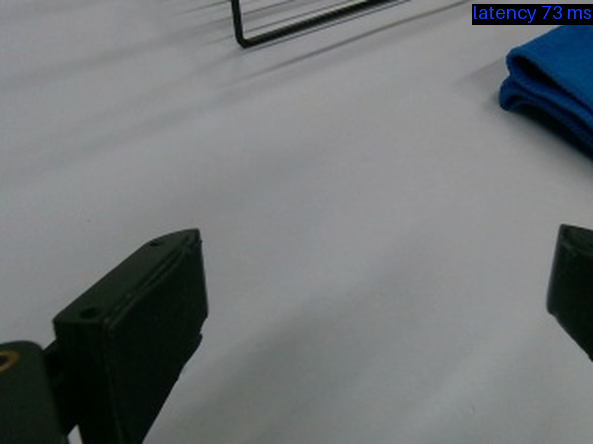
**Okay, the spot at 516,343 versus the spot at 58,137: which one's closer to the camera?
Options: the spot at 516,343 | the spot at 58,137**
the spot at 516,343

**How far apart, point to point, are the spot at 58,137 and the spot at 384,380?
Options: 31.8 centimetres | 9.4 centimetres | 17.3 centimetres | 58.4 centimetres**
17.3 centimetres

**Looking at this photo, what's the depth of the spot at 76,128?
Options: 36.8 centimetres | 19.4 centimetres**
19.4 centimetres

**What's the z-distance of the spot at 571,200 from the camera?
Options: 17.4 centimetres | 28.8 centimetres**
17.4 centimetres

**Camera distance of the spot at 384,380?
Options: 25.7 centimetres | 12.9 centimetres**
12.9 centimetres

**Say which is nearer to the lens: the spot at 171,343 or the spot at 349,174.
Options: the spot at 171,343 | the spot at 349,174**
the spot at 171,343

